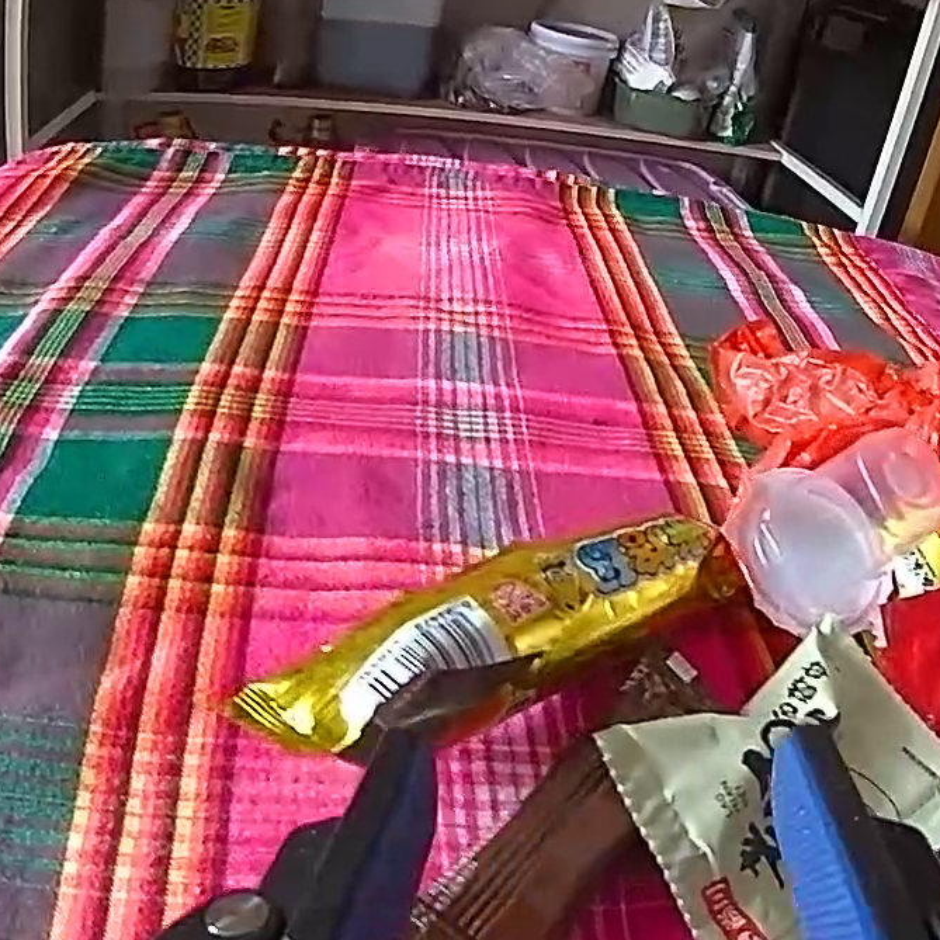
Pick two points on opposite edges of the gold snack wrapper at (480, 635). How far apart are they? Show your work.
True size ≈ 2.7 cm
Edge pixels: (450, 578), (518, 706)
Size in the image = √((518 − 450)² + (706 − 578)²) = 145 px
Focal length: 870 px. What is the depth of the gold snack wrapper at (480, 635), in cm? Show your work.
Distance from the camera = focal length × true size ÷ size in the image = 870 × 2.7 ÷ 145 = 16.2 cm
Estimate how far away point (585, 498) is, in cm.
24.0
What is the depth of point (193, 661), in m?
0.167
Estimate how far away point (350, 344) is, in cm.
27.7
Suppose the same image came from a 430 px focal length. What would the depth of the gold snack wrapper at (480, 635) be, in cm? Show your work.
Distance from the camera = focal length × true size ÷ size in the image = 430 × 2.7 ÷ 145 = 8.0 cm
